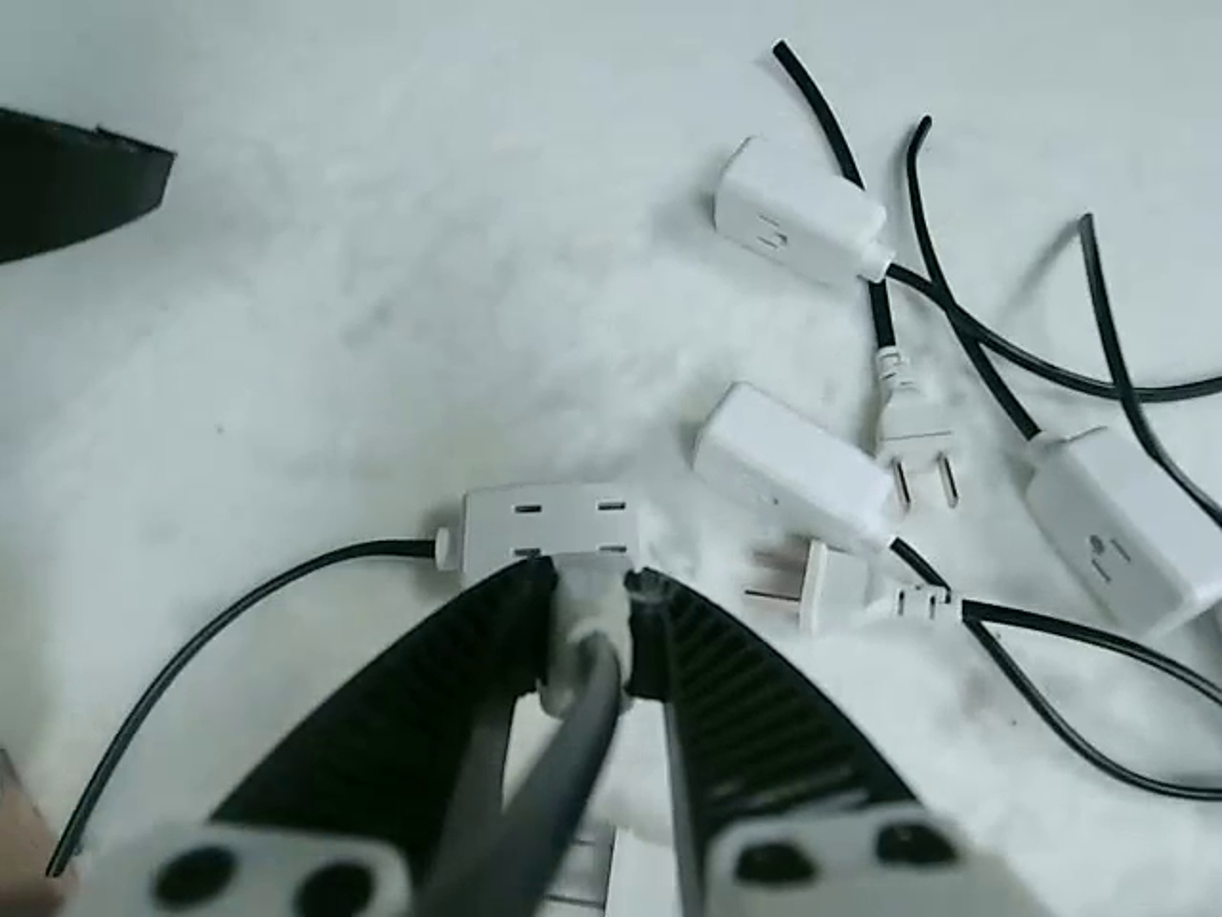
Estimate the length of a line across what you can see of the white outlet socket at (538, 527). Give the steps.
Actual span ≈ 5.5 cm
Endpoints: (436, 542), (635, 513)
Span in the image = √((635 - 436)² + (542 - 513)²) = 201 px
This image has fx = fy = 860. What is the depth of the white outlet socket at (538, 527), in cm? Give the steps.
Distance from the camera = focal length × actual span / span in the image = 860 × 5.5 / 201 = 23.5 cm
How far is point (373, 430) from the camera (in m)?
0.253
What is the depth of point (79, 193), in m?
0.192
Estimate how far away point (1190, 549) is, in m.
0.200
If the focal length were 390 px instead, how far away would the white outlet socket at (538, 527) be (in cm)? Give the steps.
Distance from the camera = focal length × actual span / span in the image = 390 × 5.5 / 201 = 10.7 cm
